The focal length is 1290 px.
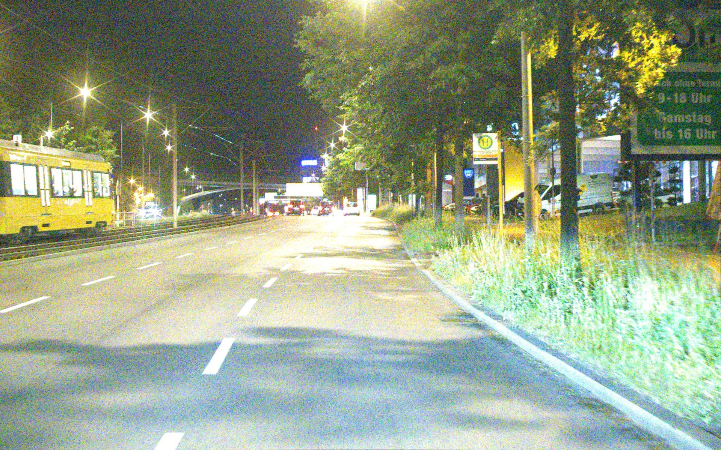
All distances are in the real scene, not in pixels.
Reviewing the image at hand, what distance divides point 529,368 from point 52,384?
4444 mm

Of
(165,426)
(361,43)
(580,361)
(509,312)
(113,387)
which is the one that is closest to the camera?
(165,426)

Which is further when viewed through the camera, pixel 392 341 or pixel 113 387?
pixel 392 341

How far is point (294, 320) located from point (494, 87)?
24460mm

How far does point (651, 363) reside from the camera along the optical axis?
34.5ft

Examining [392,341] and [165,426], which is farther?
[392,341]

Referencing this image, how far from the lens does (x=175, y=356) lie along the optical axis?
1321cm

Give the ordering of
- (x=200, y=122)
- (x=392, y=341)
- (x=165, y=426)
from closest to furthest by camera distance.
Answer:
(x=165, y=426) < (x=392, y=341) < (x=200, y=122)

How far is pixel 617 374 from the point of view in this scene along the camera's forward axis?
421 inches

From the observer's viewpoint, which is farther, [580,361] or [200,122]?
[200,122]

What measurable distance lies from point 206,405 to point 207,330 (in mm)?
5843

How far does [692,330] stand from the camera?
10.6 meters

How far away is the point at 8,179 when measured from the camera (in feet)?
143

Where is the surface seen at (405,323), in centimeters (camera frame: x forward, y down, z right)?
(1685, 134, 62)

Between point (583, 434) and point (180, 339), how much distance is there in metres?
6.72

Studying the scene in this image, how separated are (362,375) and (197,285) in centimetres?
1269

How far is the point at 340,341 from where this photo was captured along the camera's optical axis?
47.4 feet

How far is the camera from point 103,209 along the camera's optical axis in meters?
57.2

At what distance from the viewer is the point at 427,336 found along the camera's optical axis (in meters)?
15.2

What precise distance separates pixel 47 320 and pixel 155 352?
12.5 feet

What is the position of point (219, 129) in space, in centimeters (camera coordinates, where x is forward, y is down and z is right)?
(7739, -544, -833)

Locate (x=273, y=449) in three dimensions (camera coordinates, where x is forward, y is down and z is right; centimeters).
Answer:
(811, 144, -53)

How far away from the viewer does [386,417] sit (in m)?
9.39
